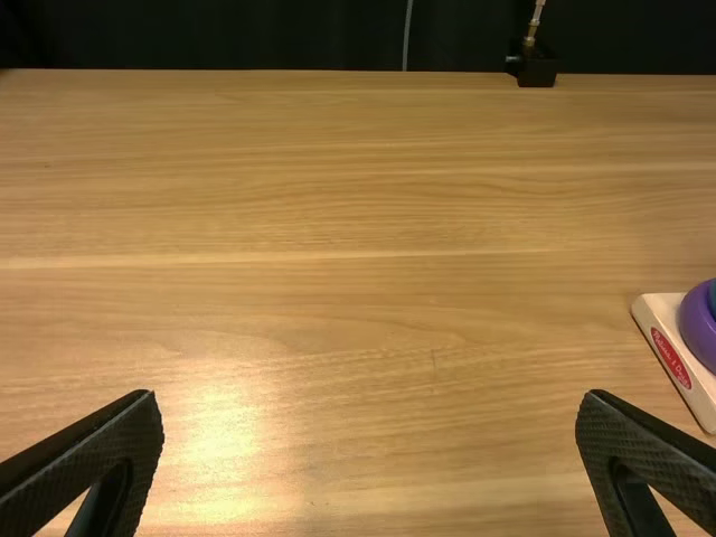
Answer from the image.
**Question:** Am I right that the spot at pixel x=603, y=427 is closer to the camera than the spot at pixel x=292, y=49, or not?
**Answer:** Yes.

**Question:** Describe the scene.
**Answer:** A mostly empty, light brown wooden table fills the view, with a dark background beyond its far edge. At the right edge, a pale base holding a rounded purple piece is partly in view. Two dark gripper fingers reach in from the bottom corners.

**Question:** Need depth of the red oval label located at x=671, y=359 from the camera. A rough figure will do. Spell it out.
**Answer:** Twenty-four centimetres.

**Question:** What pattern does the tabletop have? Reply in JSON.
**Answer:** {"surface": "tabletop", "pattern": "wood grain", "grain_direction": "roughly horizontal"}

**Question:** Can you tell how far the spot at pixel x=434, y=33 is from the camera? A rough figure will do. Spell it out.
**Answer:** Fifty-five centimetres.

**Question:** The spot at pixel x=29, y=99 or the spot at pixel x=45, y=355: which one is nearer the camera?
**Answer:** The spot at pixel x=45, y=355.

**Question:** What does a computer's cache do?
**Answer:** It keeps frequently used data close at hand so it can be accessed faster.

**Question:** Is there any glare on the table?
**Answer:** Yes, at the lower left.

